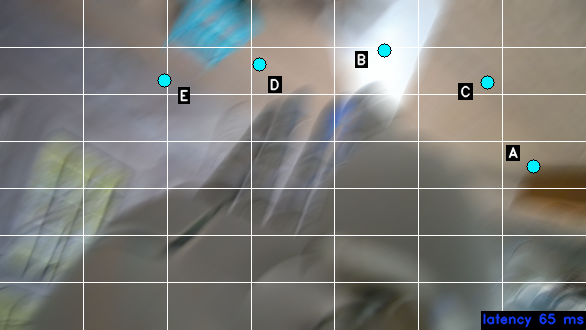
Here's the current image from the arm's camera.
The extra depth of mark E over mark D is 9.6 inches.
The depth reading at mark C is 5.9 inches.
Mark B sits 6.3 inches from the camera.
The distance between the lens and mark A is 9.8 inches.
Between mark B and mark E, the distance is 21.9 inches.
